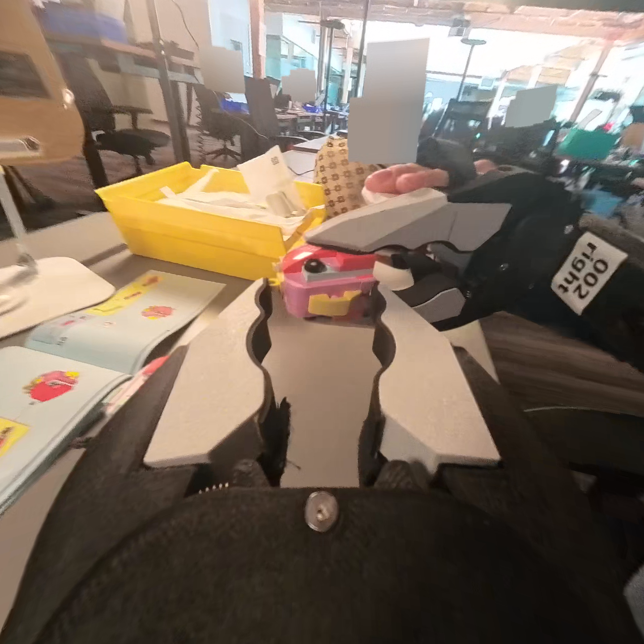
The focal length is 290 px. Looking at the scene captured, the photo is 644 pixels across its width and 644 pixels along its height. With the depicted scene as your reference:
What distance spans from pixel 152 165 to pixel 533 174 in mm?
3410

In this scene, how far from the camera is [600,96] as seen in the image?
355.1cm

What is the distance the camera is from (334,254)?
0.128 meters

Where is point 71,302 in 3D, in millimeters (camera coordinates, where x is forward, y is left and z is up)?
(362, 308, 25)

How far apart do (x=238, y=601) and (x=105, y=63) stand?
2535 millimetres

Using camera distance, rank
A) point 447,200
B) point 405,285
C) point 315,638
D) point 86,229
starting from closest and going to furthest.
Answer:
point 315,638 → point 447,200 → point 405,285 → point 86,229

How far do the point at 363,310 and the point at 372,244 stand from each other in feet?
0.104

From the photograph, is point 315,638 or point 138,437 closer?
point 315,638

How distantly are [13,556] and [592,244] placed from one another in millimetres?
374

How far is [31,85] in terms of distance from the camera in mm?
317

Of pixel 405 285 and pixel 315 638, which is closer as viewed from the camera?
pixel 315 638

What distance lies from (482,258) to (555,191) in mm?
45

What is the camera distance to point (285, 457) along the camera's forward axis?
237mm

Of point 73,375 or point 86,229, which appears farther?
point 86,229

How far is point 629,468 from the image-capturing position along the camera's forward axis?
1.082 ft

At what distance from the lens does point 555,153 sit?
3184 mm

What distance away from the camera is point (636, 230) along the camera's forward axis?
2839mm

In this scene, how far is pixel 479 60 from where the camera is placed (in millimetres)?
4751

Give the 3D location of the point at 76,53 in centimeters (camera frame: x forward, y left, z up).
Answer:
(160.8, 138.3, 152.3)

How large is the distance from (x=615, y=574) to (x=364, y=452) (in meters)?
0.211

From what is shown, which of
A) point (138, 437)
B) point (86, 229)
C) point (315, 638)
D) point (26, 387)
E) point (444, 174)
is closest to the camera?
point (315, 638)

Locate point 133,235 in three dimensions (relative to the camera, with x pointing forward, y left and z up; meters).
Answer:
(0.455, 0.293, 0.137)

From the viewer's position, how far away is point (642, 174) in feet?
9.784
